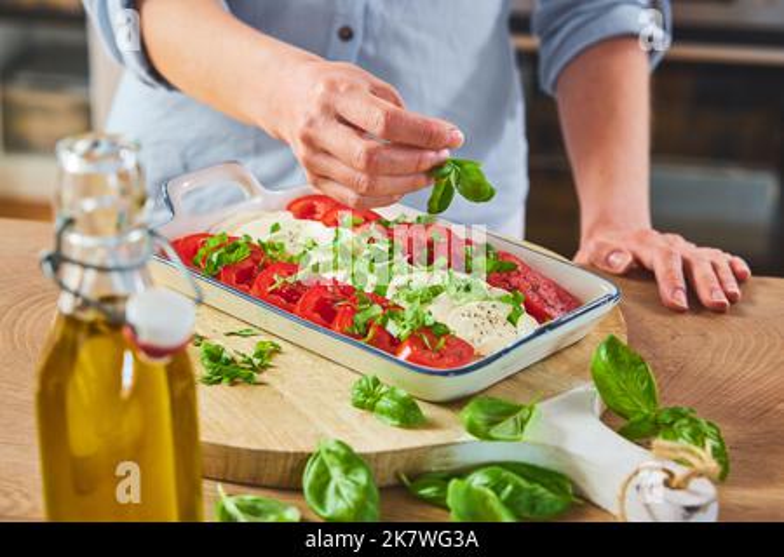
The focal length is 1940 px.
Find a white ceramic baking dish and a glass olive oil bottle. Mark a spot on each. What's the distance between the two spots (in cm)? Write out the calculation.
White ceramic baking dish: at (349, 347), depth: about 124.1 cm
Glass olive oil bottle: at (114, 354), depth: about 98.7 cm
Offset in the image plane: about 11.4 cm
Depth offset = 124.1 - 98.7 = 25.4 cm
Distance = sqrt(offset in the image plane^2 + depth offset^2) = sqrt(11.4^2 + 25.4^2) = 27.8 cm
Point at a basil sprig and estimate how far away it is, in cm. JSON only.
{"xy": [497, 493], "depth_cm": 109.7}
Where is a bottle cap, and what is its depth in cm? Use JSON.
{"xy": [159, 321], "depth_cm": 93.4}
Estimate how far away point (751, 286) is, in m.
1.491
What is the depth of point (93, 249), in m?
0.946
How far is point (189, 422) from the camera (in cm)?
100.8
